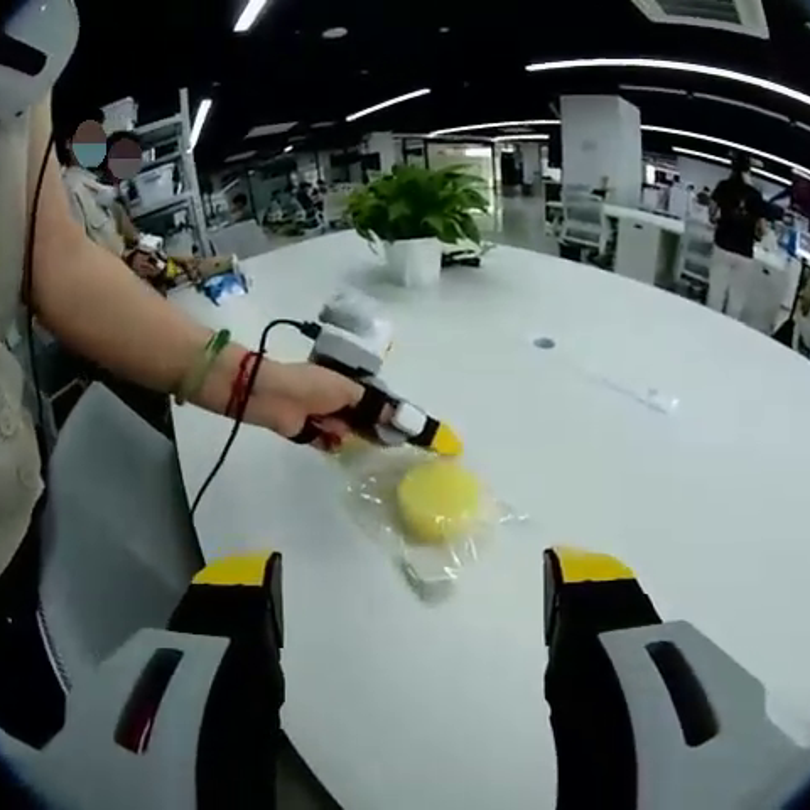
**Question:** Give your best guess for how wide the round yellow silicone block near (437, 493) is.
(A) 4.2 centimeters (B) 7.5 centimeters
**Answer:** B

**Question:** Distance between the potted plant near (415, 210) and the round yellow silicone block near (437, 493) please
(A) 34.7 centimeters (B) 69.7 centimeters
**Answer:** B

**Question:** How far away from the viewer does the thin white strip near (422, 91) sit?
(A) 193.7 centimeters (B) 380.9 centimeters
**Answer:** B

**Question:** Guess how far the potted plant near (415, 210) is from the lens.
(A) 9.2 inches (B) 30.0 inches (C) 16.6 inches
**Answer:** B

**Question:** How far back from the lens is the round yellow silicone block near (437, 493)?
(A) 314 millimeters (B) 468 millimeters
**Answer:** A

